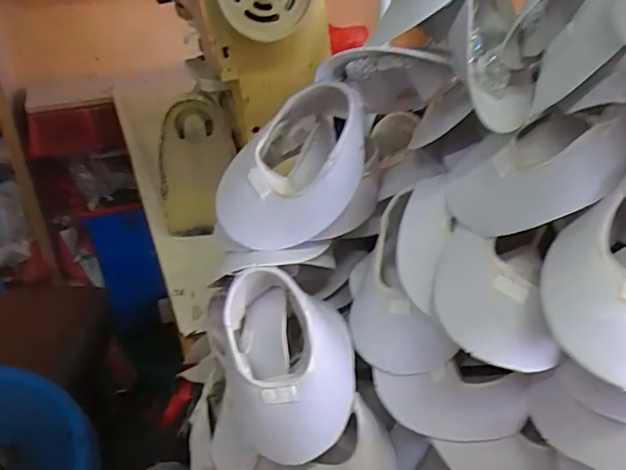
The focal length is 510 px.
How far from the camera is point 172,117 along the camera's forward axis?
2.341 feet

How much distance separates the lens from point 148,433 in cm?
124.2

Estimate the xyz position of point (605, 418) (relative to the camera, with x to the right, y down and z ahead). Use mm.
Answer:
(174, 109, 303)

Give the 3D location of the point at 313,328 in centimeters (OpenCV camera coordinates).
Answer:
(0.0, 7.5, 40.8)

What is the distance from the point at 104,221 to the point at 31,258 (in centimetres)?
41.5

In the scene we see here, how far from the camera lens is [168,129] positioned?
72.1 cm

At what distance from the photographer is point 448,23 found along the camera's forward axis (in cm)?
35.7

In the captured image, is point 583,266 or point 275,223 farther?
point 275,223

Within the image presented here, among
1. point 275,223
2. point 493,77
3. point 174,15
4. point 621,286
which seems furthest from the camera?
point 174,15

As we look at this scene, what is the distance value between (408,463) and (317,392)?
0.122 m

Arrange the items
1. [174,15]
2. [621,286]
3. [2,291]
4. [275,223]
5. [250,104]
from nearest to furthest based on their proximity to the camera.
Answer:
1. [621,286]
2. [275,223]
3. [250,104]
4. [174,15]
5. [2,291]

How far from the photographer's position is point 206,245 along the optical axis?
2.535 ft

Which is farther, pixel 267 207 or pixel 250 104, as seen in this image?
pixel 250 104

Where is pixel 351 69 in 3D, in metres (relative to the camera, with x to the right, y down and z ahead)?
(0.030, -0.129, 0.397)

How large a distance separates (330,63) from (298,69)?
260mm

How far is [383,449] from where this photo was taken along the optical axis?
396 mm

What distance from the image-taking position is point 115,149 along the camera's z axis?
160.7cm

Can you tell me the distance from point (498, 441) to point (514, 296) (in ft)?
0.363

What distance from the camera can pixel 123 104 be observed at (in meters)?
1.606

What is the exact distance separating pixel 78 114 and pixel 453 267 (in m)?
1.555

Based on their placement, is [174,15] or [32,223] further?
[32,223]

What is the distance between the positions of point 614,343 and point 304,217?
0.230 m

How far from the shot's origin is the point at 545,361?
326 mm
